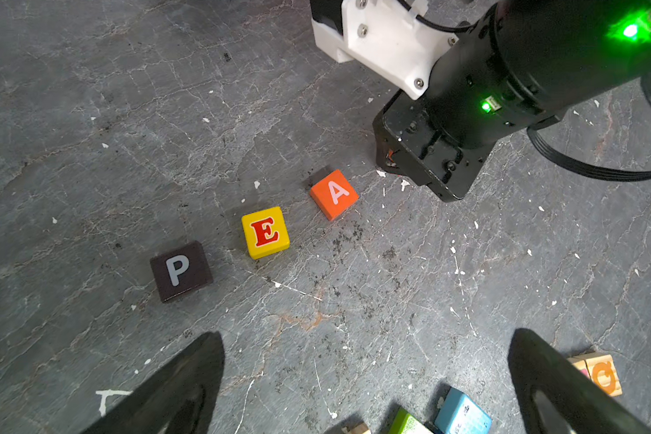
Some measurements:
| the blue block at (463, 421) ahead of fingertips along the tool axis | 55 mm |
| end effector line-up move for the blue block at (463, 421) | Right 69 mm, then down 150 mm |
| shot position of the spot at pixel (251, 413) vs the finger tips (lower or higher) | Lower |
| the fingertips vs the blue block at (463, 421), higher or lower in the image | Higher |
